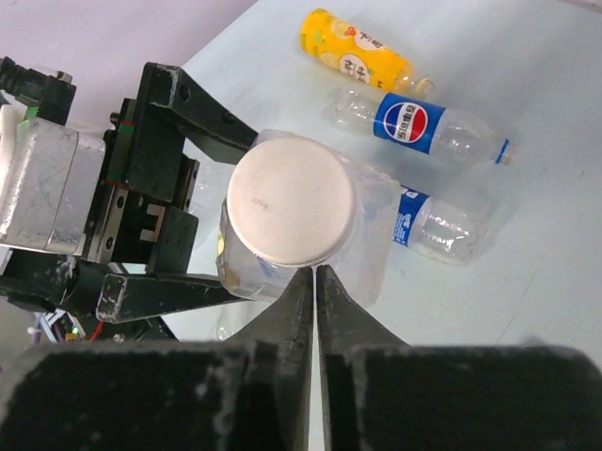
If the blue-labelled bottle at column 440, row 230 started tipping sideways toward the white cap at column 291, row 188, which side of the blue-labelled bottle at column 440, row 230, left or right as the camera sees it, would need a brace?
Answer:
Left.
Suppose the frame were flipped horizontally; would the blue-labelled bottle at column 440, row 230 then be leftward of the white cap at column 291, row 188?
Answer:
Yes.
